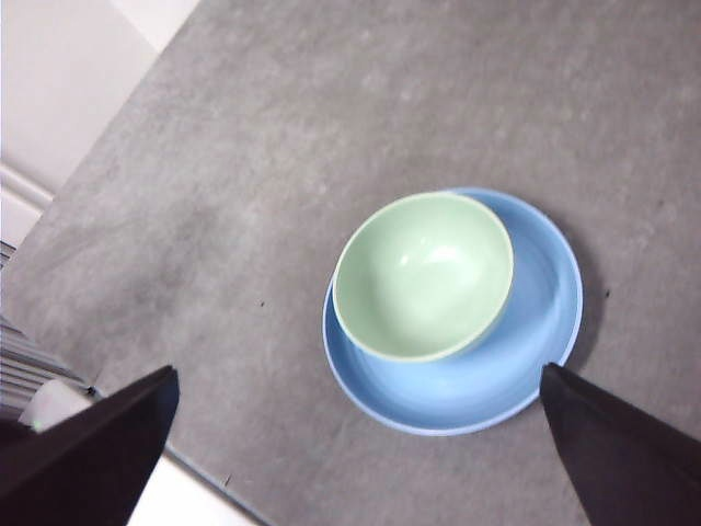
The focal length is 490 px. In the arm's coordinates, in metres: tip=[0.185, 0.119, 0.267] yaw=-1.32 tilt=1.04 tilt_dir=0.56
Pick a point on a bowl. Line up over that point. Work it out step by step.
Bowl: pixel (424, 273)
Where the gripper would land: (544, 511)
Error right in the picture ≈ -0.058 m
Error up in the picture ≈ 0.180 m
Picture right, in the arm's axes = (cos(yaw), sin(yaw)) = (cos(-1.32), sin(-1.32)) = (0.248, -0.969)
Picture up, in the arm's axes = (-sin(yaw), cos(yaw)) = (0.969, 0.248)
Move = error right * picture right + error up * picture up = -0.058 * (0.248, -0.969) + 0.180 * (0.969, 0.248) = (0.160, 0.101) m
Goal = tip + move = (0.185, 0.119) + (0.160, 0.101) = (0.345, 0.220) m
Distance to move = sqrt(0.160^2 + 0.101^2) = 0.189 m
Already lined up (within 0.02 m)? 0.189 >= 0.02, so no
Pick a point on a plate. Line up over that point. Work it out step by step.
Plate: pixel (461, 393)
Where the gripper would land: (544, 511)
Error right in the picture ≈ -0.040 m
Error up in the picture ≈ 0.076 m
Picture right, in the arm's axes = (cos(yaw), sin(yaw)) = (cos(-1.32), sin(-1.32)) = (0.248, -0.969)
Picture up, in the arm's axes = (-sin(yaw), cos(yaw)) = (0.969, 0.248)
Move = error right * picture right + error up * picture up = -0.040 * (0.248, -0.969) + 0.076 * (0.969, 0.248) = (0.064, 0.058) m
Goal = tip + move = (0.185, 0.119) + (0.064, 0.058) = (0.249, 0.177) m
Distance to move = sqrt(0.064^2 + 0.058^2) = 0.086 m
Already lined up (within 0.02 m)? 0.086 >= 0.02, so no
